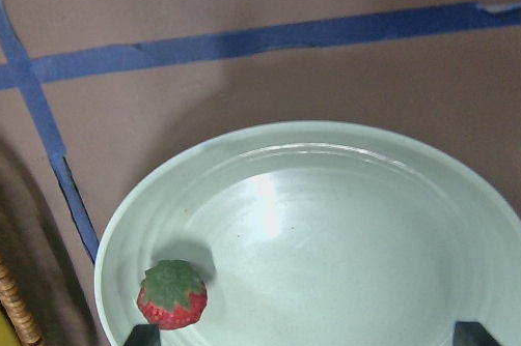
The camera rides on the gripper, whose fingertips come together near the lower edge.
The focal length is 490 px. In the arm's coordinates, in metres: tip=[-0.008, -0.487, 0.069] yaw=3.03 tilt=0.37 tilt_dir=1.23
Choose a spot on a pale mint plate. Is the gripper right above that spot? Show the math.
Pale mint plate: at (341, 241)
Spot straight below the gripper: (311, 226)
Offset right in the picture: about 0.014 m
Offset up in the picture: about -0.008 m
Picture right, in the arm's axes = (cos(yaw), sin(yaw)) = (cos(3.03), sin(3.03)) = (-0.994, 0.111)
Picture up, in the arm's axes = (-sin(yaw), cos(yaw)) = (-0.111, -0.994)
Move = offset right * picture right + offset up * picture up = 0.014 * (-0.994, 0.111) + (-0.008) * (-0.111, -0.994) = (-0.013, 0.010) m
New position = tip + move = (-0.008, -0.487) + (-0.013, 0.010) = (-0.021, -0.477) m
Length of the move = sqrt((-0.013)^2 + 0.010^2) = 0.016 m
Lined up (within 0.02 m)? 0.016 < 0.02, so yes
